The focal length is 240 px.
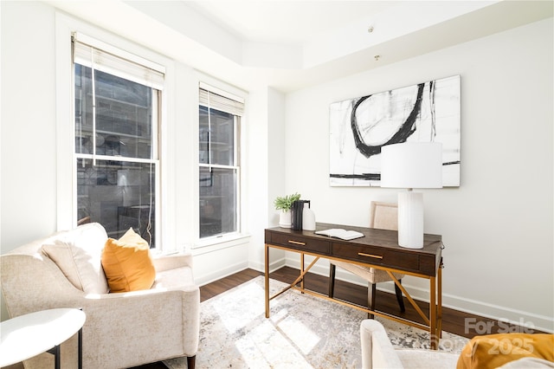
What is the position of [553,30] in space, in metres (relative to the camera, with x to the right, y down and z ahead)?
(2.31, -1.28, 2.01)

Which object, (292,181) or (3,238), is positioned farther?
(292,181)

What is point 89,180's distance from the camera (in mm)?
2164

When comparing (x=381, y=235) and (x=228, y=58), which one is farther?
(x=228, y=58)

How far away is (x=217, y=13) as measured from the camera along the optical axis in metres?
2.37

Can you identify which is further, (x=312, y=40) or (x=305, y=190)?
(x=305, y=190)

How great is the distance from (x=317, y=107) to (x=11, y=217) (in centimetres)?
325

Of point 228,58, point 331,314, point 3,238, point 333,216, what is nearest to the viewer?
point 3,238

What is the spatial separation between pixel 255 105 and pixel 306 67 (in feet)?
3.17

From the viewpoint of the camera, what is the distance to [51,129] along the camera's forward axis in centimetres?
189

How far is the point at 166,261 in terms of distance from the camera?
221cm

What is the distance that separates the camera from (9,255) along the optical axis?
124 cm

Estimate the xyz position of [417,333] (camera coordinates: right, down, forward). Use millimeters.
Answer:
(1169, 1234, 2000)

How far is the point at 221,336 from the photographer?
1935 millimetres

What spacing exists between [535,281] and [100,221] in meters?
3.90

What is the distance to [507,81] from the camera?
2.18 metres

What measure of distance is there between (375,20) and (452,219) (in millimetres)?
2142

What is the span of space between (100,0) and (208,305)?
2748mm

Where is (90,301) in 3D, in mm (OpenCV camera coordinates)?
(-1049, 655, 1353)

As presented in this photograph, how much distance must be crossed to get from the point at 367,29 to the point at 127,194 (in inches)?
116

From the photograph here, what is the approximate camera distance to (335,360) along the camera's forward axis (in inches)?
66.1

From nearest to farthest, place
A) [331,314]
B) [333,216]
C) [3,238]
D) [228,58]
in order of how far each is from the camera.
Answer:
1. [3,238]
2. [331,314]
3. [228,58]
4. [333,216]

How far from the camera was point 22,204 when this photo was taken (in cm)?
175
